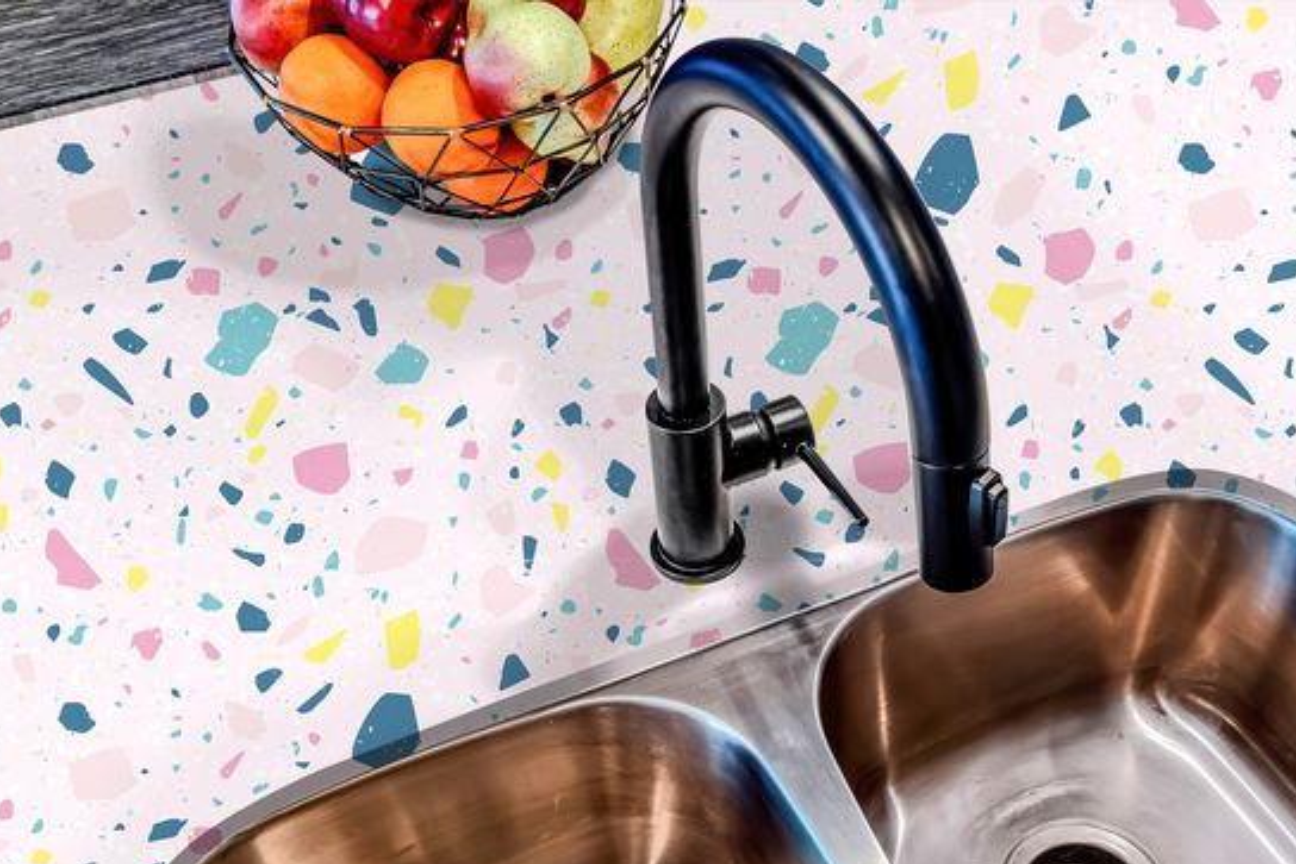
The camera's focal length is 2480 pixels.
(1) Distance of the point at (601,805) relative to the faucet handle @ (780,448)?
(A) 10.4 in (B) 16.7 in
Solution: (A)
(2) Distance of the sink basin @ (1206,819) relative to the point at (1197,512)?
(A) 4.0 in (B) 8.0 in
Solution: (B)
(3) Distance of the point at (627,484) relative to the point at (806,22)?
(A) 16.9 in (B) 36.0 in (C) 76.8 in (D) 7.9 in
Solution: (A)
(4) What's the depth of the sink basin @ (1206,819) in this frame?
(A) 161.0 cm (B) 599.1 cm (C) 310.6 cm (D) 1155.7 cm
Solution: (A)
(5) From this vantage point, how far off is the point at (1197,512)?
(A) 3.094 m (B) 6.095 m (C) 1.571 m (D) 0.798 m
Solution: (C)
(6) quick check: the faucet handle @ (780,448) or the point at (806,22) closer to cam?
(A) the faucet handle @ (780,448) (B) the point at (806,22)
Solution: (A)
